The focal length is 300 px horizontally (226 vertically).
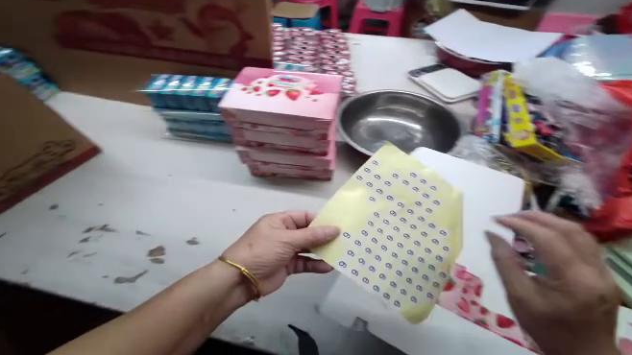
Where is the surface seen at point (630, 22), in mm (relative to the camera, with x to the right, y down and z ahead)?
(994, -643, 880)

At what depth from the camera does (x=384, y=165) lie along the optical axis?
1.131 ft

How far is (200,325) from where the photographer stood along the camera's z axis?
0.886 feet

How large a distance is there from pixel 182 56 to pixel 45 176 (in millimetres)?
475

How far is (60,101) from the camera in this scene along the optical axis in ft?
2.667

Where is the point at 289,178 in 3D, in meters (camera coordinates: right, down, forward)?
(-0.062, -0.001, 0.715)

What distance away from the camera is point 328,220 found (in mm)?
320

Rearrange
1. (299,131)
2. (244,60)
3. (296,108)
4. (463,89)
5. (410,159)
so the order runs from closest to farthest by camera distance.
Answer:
1. (410,159)
2. (296,108)
3. (299,131)
4. (244,60)
5. (463,89)

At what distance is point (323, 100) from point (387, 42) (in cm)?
75.8

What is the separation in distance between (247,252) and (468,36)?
1.056 meters

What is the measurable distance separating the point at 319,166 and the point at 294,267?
329mm

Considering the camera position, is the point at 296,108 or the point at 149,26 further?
the point at 149,26

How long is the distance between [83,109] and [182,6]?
550 mm

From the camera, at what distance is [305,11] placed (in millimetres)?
1423

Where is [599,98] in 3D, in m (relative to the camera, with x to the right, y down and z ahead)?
(0.511, -0.190, 0.547)

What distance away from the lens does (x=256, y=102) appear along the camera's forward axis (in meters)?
0.473

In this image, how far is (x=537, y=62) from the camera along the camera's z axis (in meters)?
0.586

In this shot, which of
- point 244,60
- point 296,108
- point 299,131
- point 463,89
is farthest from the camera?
point 463,89

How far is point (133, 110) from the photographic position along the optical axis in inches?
31.03

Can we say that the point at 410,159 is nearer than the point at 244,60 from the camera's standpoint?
Yes

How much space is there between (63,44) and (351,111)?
0.796 meters

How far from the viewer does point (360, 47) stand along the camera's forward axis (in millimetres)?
1003
